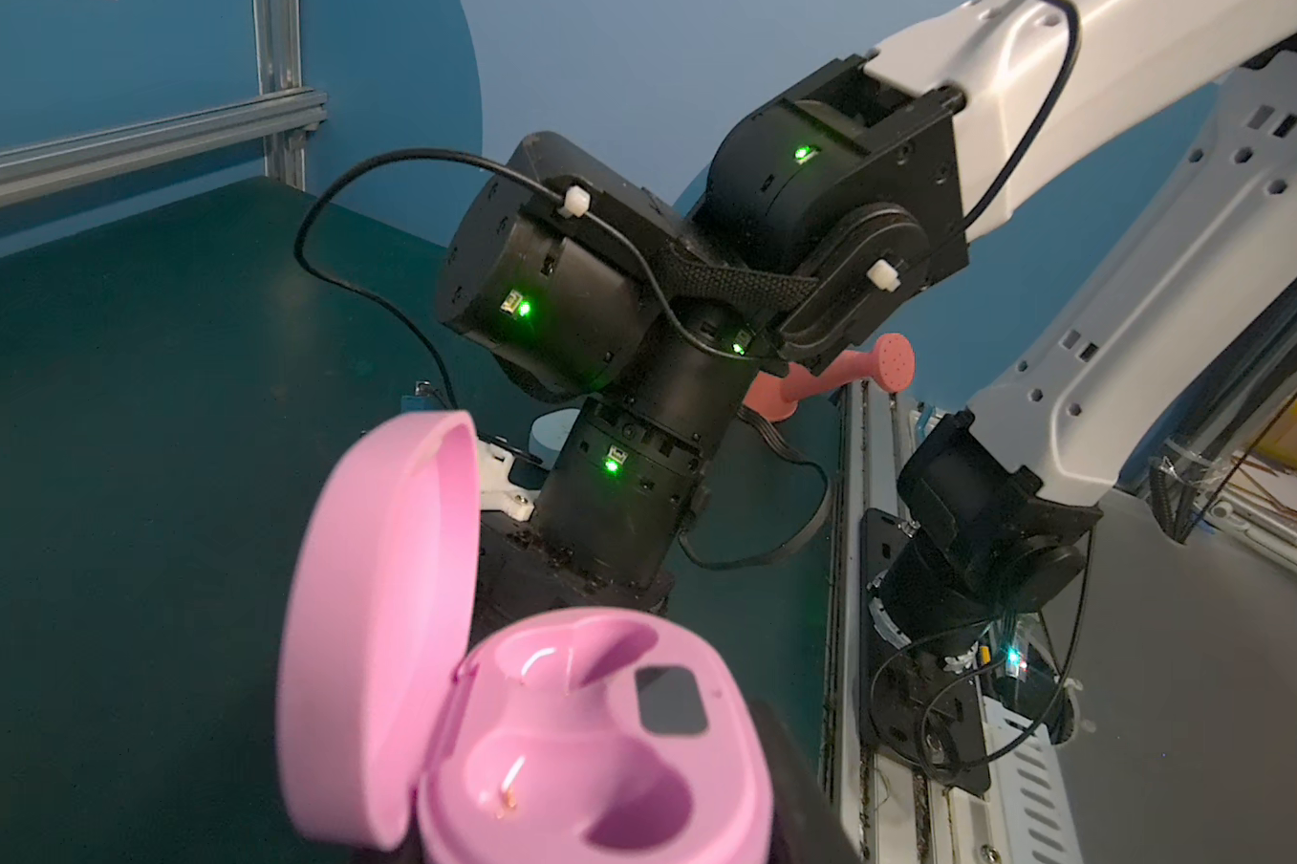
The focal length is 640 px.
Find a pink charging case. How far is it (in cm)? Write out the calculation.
Pixel: (569, 756)
Edge pixels: (282, 650), (715, 650)
Size in the image = 715 − 282 = 433 px
Actual size ≈ 5.2 cm
Depth = focal length × actual size ÷ size in the image = 640 × 5.2 ÷ 433 = 7.7 cm
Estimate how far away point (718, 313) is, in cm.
22.3
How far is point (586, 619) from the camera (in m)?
0.09
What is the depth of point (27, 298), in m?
0.49
